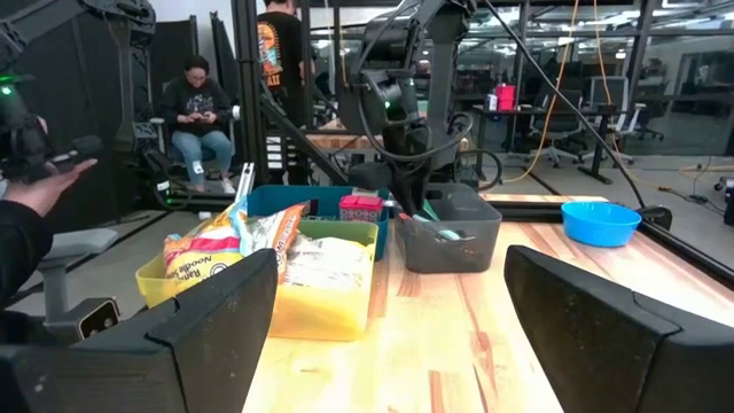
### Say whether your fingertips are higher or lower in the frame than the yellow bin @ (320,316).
Higher

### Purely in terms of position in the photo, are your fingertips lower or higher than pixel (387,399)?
Higher

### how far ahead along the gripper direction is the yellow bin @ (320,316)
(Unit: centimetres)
Around 21.4 centimetres

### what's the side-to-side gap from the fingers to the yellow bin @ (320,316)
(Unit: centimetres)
Left 5.5 centimetres

